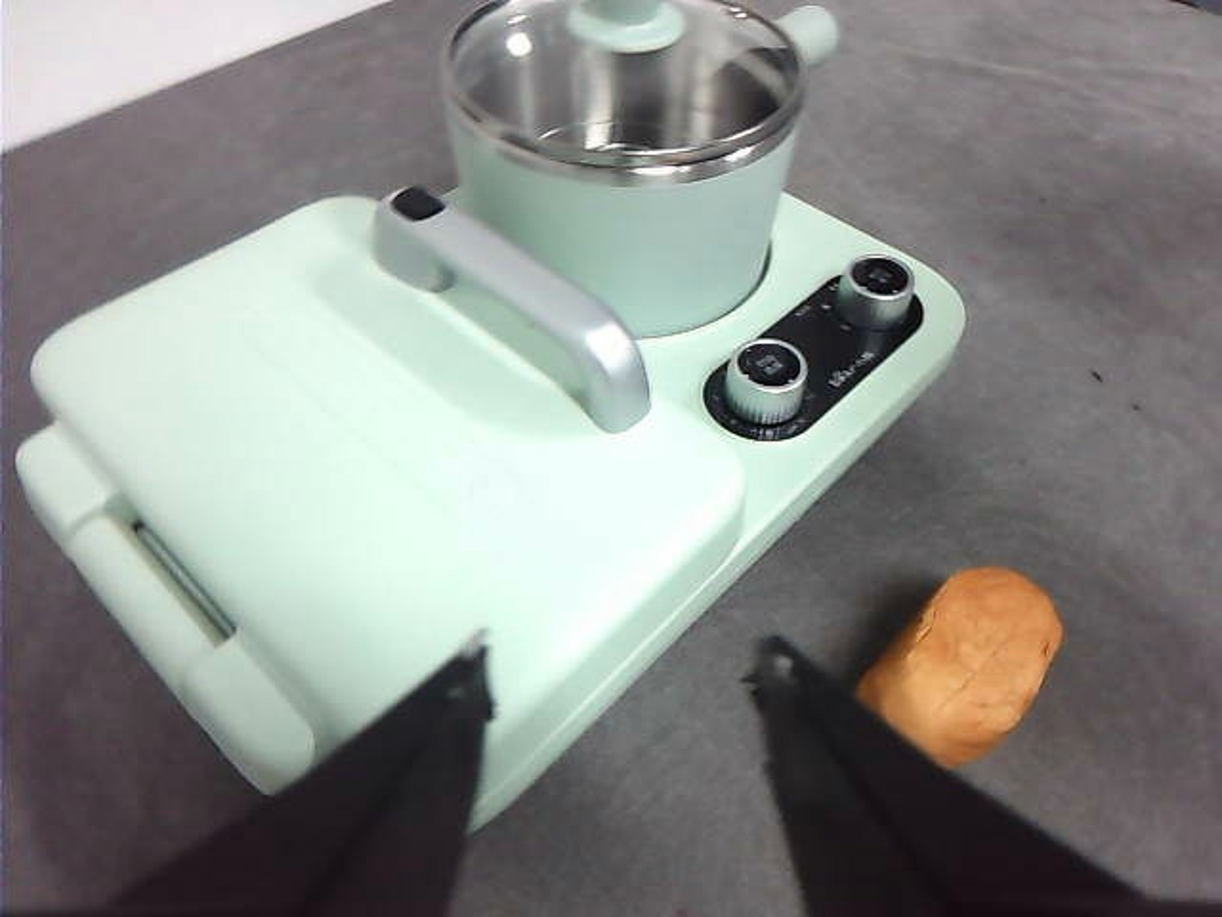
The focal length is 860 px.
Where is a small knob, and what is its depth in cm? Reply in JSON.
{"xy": [766, 373], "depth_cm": 36.1}
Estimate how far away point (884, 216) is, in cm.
56.3
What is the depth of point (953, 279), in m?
0.52
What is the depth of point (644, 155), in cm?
32.9
